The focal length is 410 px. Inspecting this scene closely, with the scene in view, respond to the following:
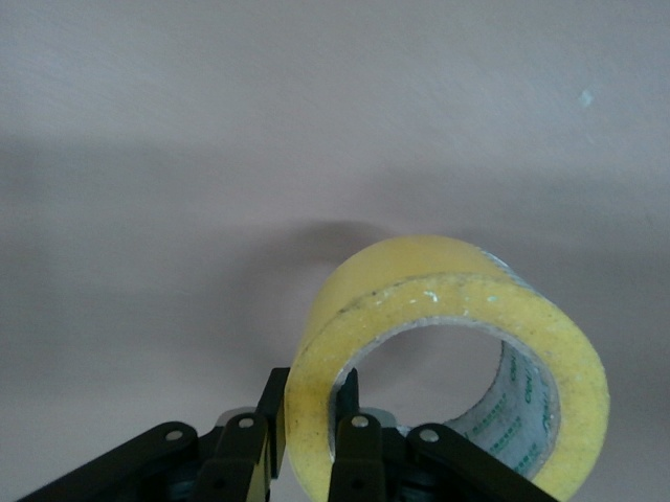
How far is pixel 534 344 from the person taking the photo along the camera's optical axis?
0.419ft

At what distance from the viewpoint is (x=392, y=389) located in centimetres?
26.0

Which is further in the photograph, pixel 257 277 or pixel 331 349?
pixel 257 277

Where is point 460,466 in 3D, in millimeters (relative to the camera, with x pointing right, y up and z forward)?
(29, -51, 97)

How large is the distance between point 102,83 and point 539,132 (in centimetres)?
23.0

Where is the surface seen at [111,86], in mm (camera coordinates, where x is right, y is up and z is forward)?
(-114, 85, 202)

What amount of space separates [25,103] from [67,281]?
9.5 centimetres

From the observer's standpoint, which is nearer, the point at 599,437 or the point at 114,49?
the point at 599,437

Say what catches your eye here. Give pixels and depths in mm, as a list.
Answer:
- roll (450, 356): 256 mm

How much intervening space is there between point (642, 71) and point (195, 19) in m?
0.234

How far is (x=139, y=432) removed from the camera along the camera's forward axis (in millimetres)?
257

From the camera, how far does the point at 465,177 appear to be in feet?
0.740

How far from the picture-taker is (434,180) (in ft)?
0.738

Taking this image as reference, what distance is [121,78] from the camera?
201 millimetres

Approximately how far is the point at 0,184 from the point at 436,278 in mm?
229

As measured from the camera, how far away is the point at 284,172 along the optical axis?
0.219 m

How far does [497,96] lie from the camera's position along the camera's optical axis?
215 mm

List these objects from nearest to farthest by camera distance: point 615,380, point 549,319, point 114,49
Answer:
1. point 549,319
2. point 114,49
3. point 615,380
